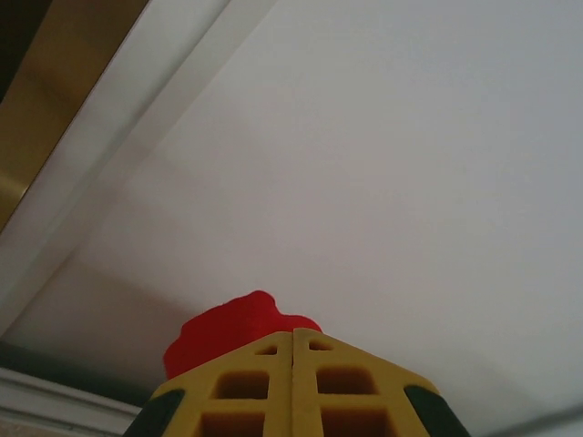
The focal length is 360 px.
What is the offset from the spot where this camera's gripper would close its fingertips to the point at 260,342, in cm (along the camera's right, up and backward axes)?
(-0.7, 0.5, 1.1)

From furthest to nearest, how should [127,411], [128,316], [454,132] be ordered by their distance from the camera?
[127,411], [128,316], [454,132]

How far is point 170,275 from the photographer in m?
0.416

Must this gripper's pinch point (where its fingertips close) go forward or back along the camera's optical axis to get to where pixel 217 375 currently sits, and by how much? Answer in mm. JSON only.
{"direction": "back", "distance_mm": 24}

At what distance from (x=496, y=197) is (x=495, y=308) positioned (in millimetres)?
201

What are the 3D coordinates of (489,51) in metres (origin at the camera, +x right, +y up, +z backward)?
(0.160, 0.131, -0.279)

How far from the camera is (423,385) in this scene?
64mm

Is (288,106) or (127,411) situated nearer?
(288,106)

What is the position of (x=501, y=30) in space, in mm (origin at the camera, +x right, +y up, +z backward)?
(164, 143, -270)

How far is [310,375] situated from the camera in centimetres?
6.8

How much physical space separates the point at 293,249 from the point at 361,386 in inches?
12.86

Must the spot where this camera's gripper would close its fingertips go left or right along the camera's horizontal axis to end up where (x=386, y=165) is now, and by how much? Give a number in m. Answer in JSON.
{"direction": "right", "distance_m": 0.094}

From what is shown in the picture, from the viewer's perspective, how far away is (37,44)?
25.6 cm

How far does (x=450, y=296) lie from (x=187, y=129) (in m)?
0.383

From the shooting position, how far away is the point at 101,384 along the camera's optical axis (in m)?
0.553

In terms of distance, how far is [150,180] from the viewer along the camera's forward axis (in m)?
0.338

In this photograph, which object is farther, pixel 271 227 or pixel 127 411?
pixel 127 411

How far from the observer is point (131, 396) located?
1.905 feet

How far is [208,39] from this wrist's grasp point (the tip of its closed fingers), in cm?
24.4

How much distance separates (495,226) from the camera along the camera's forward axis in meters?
0.394

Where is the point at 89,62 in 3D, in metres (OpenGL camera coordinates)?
(-0.151, 0.117, -0.268)

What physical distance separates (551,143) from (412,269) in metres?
0.191

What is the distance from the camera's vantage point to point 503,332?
0.524 meters

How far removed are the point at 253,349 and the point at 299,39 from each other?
0.250 metres

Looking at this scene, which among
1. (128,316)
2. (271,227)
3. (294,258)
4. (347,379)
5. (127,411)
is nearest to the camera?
(347,379)

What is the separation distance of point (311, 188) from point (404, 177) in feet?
0.301
